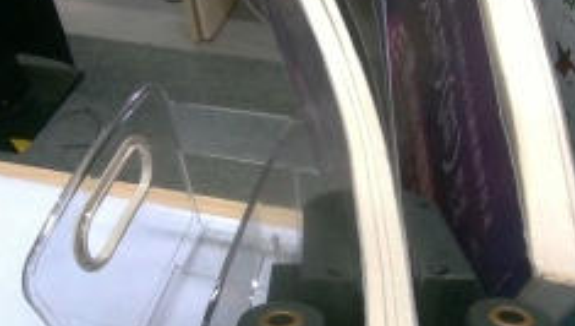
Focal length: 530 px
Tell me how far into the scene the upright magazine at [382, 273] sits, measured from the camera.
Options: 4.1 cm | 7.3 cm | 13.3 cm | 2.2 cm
7.3 cm
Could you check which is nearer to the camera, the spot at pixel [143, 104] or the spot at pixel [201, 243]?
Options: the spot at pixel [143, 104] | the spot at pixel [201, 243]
the spot at pixel [143, 104]
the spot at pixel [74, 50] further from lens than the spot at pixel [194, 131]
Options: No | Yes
Yes
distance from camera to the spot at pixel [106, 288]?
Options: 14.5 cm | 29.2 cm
29.2 cm
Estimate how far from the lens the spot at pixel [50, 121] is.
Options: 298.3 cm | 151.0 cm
151.0 cm
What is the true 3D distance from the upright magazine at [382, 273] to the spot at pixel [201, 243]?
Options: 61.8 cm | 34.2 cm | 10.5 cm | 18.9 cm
34.2 cm
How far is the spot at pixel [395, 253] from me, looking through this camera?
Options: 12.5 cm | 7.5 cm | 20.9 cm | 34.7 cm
7.5 cm
